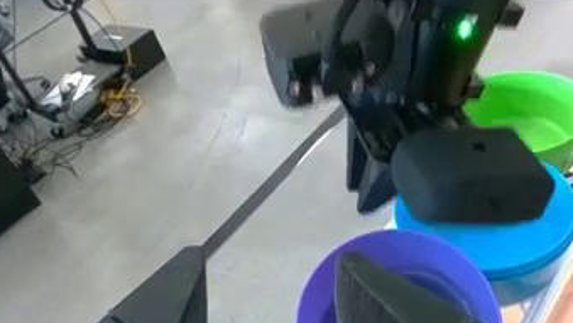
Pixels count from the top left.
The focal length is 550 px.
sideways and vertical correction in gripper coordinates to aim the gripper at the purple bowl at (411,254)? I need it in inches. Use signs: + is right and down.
(4.5, 4.7)
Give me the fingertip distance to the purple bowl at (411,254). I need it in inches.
11.3
